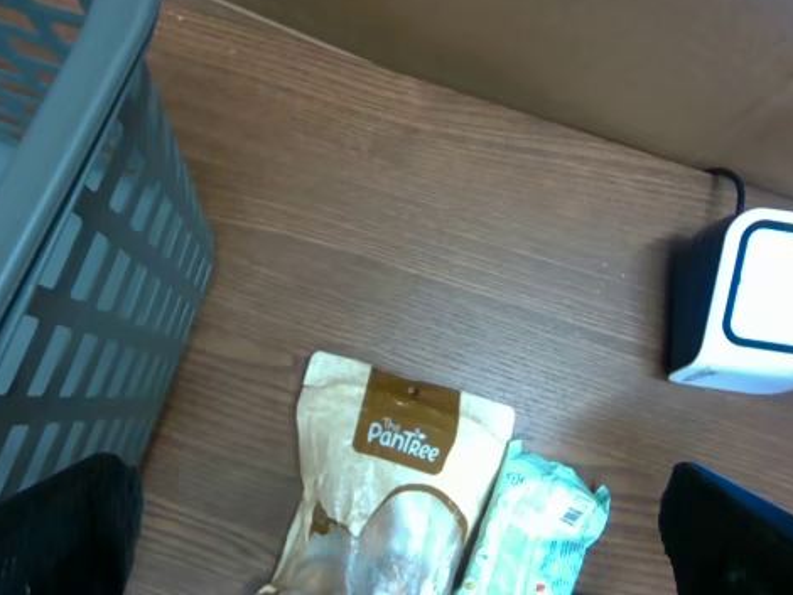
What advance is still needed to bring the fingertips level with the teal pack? 7.8 inches.
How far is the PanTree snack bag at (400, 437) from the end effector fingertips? 11.0 inches.
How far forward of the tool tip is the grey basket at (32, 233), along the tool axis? 2.7 inches.
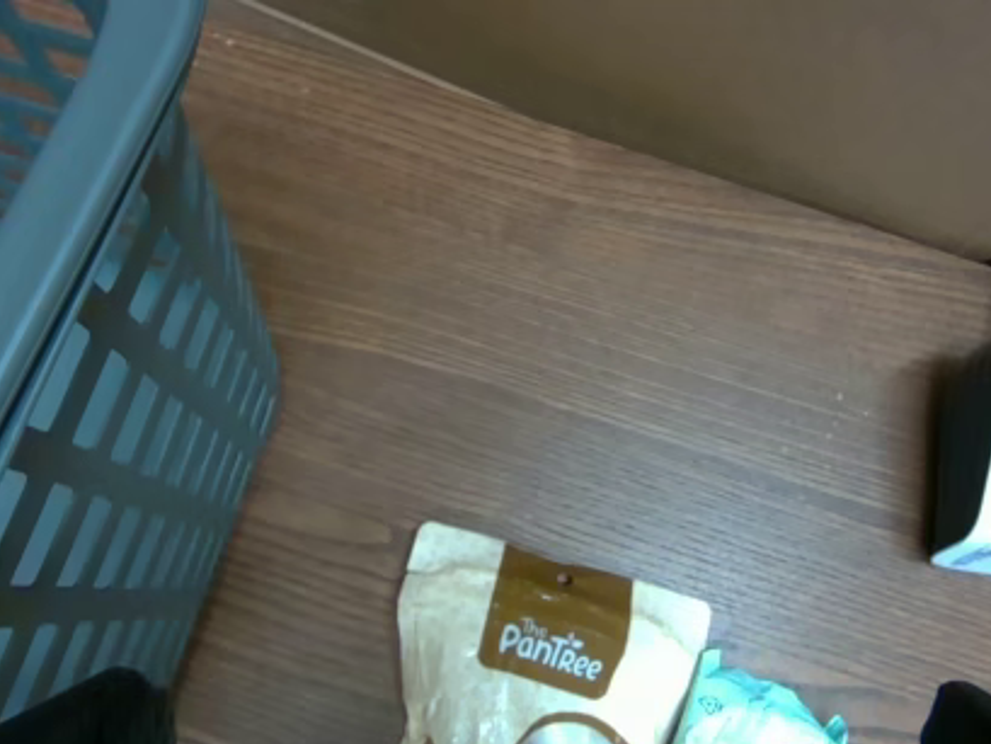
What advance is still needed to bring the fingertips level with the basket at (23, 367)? 2.2 inches.
